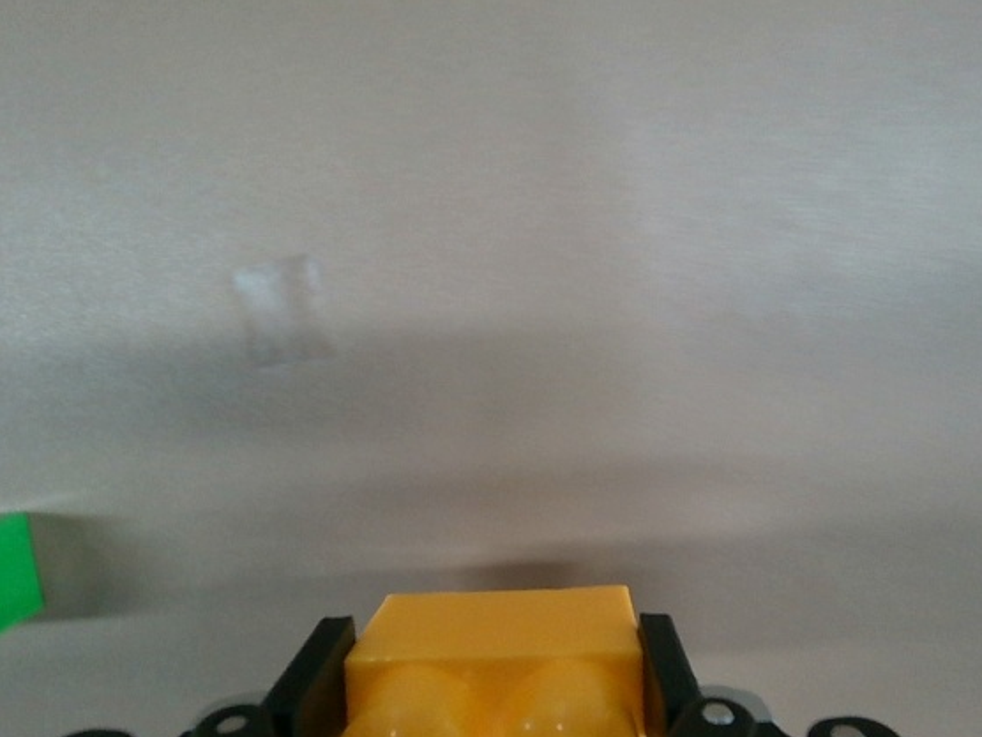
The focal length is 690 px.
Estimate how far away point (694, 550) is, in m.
0.201
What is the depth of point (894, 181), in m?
0.186
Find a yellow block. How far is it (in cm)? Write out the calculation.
Position in the image: (495, 653)
Opposite edges: (347, 694), (642, 694)
Apparent size = 642 - 347 = 295 px
Physical size ~ 6.0 cm
Depth = focal length * physical size / apparent size = 690 * 6.0 / 295 = 14.0 cm
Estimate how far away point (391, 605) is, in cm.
16.4
